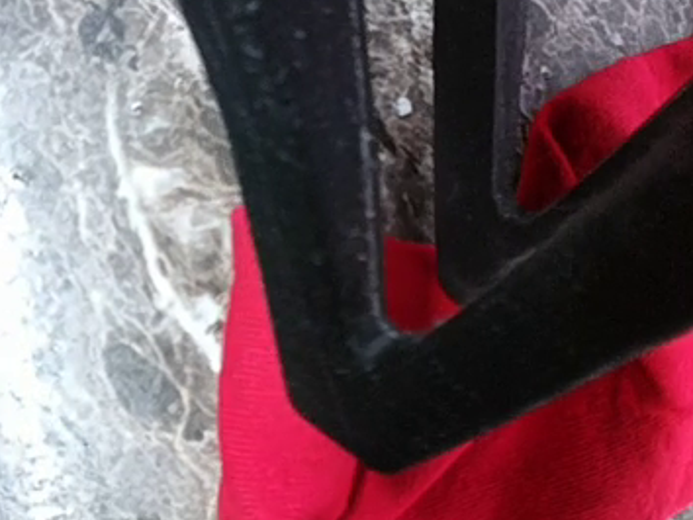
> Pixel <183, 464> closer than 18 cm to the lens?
yes
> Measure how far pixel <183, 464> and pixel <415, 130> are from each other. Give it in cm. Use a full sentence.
The real-world distance between pixel <183, 464> and pixel <415, 130> is approximately 6.0 cm.
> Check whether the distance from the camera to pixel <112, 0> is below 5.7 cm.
no
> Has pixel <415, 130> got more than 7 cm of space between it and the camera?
yes
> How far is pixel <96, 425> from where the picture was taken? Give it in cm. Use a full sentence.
The range from the camera to pixel <96, 425> is 8.9 cm.
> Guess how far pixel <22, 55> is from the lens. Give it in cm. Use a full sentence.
The distance between the lens and pixel <22, 55> is 8.9 cm.
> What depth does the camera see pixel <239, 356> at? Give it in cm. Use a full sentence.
The camera is separated from pixel <239, 356> by 9.0 cm.
